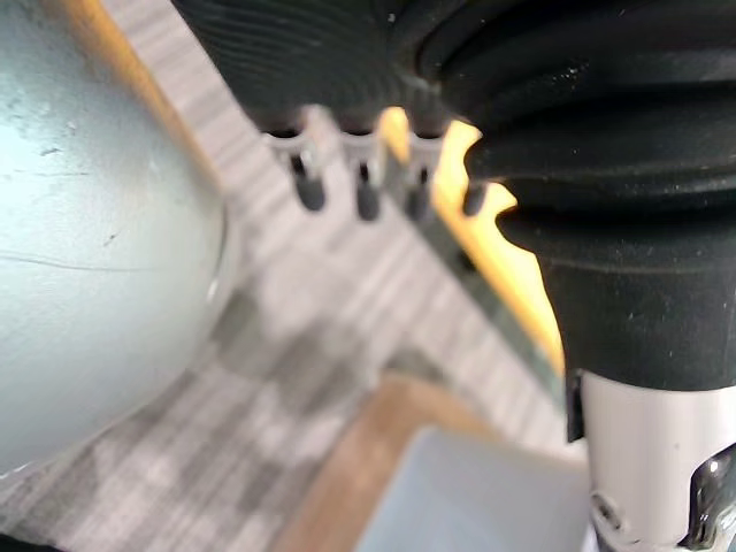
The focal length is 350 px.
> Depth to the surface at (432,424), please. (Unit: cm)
53.0 cm
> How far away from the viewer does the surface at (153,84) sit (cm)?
8.2 cm
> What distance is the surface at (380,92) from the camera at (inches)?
3.5 in
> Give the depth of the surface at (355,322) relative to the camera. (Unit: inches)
26.5 in
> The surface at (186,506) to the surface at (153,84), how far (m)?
0.605 m
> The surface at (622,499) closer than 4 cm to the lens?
nope
